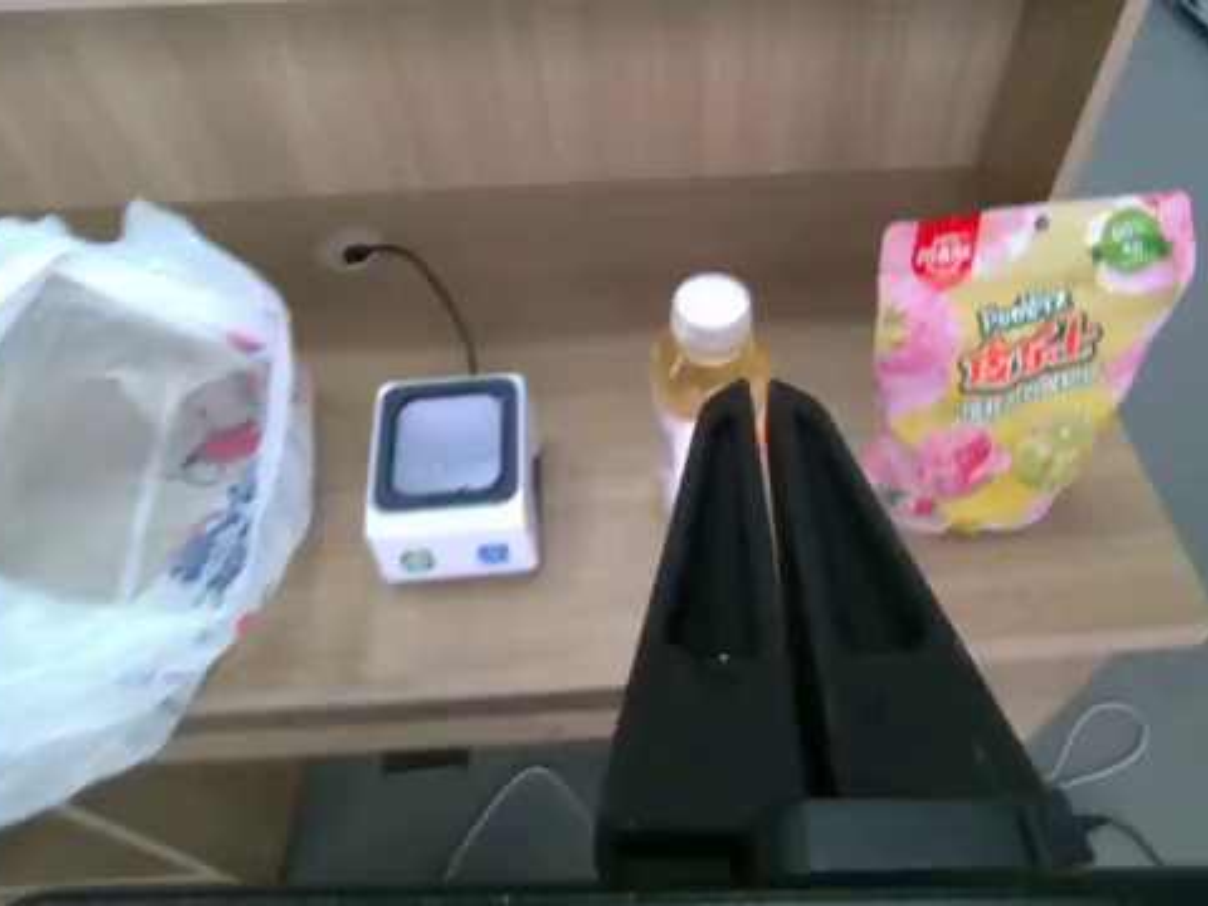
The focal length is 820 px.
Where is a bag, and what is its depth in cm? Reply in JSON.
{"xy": [99, 464], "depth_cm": 55.7}
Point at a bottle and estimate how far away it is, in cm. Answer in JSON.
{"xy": [708, 353], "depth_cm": 40.6}
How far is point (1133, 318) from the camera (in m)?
0.461
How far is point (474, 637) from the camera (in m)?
0.500
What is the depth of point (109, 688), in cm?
40.8
